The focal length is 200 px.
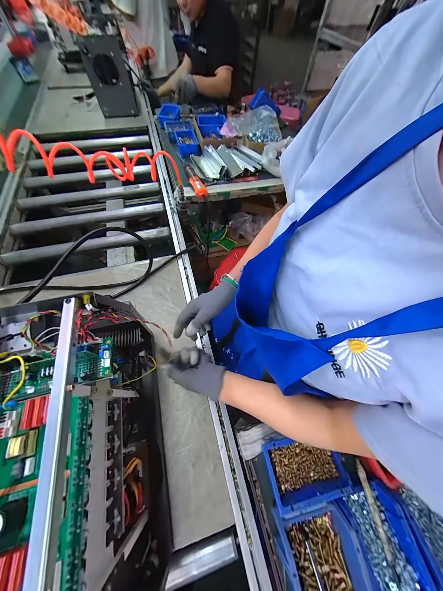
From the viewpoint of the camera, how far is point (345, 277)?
0.177 meters

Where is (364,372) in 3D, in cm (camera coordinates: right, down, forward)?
(12.9, 7.0, 17.6)

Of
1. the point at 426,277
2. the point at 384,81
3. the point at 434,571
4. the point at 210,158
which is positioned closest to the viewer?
the point at 426,277

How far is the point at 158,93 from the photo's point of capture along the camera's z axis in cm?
152.8

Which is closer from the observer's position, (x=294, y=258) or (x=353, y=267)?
(x=353, y=267)

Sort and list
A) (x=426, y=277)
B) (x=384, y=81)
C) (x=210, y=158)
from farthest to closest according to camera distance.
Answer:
(x=210, y=158) > (x=384, y=81) > (x=426, y=277)

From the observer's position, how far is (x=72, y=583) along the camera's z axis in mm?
196

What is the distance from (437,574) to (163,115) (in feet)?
5.673

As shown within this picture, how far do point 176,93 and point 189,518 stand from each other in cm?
164.2

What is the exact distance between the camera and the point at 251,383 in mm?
363

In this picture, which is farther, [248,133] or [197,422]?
[248,133]

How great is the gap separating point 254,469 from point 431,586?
304 millimetres

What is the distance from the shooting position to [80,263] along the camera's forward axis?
4.669 feet

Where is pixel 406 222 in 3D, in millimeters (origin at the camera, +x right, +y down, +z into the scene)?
(130, -52, 138)

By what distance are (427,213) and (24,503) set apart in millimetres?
459

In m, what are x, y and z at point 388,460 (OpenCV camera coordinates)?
(0.182, 0.179, 0.213)

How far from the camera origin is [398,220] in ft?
0.466

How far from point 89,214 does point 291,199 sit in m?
0.831

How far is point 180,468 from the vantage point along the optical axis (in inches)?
16.97

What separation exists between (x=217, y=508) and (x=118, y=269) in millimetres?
686

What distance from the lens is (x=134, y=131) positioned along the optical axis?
117.4 centimetres

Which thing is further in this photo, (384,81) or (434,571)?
(434,571)

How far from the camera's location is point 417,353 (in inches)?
5.38
